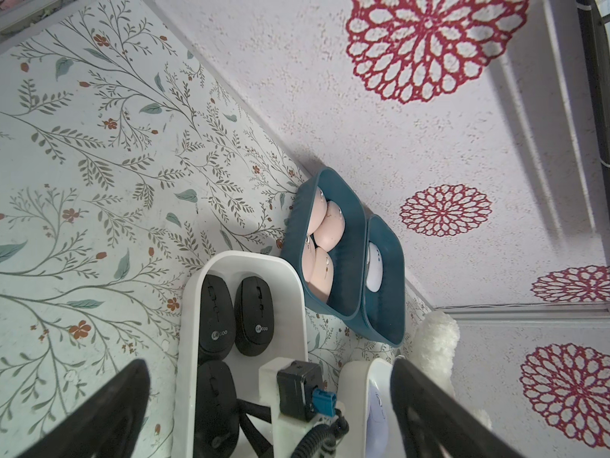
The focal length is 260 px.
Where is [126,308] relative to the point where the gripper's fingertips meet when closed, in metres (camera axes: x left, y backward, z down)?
(0.176, -0.154, 0.029)

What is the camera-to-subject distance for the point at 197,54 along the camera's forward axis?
405 millimetres

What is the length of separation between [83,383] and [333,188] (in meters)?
0.463

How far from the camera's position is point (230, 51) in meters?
0.422

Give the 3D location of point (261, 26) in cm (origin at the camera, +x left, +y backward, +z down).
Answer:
(6.9, -39.0, -29.5)

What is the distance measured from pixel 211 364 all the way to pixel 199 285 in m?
0.089

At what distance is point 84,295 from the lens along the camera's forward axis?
0.224 m

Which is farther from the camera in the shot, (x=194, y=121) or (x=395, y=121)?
(x=395, y=121)

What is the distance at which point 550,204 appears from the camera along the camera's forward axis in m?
0.555

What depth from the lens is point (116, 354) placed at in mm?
234

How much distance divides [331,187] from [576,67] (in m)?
0.354

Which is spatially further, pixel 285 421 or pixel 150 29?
pixel 150 29

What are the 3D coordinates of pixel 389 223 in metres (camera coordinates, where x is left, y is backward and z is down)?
(-0.211, -0.692, -0.013)

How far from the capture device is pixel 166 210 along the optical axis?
30.3cm

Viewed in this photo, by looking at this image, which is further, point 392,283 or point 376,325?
point 392,283

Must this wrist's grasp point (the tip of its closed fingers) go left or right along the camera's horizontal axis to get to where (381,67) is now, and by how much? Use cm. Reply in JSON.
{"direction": "right", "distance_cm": 12.7}

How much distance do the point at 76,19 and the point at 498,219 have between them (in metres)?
0.796

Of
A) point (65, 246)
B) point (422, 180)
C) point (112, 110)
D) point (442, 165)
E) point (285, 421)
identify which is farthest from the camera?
point (422, 180)

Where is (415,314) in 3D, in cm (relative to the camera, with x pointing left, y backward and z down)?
(-31.5, -79.4, 23.4)

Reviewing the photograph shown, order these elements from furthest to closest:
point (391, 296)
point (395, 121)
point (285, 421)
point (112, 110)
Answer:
point (391, 296) → point (395, 121) → point (112, 110) → point (285, 421)

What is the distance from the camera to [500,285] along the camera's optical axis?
0.798m

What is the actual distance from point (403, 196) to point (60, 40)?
2.038 ft

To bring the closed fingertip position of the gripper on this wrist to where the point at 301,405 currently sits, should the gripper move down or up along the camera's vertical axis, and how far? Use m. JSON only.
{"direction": "down", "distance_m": 0.076}

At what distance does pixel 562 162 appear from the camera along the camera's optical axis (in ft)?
1.589

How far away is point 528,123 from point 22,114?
0.664 metres

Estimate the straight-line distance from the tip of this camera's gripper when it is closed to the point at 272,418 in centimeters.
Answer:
14.6

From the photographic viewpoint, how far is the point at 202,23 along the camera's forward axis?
397 millimetres
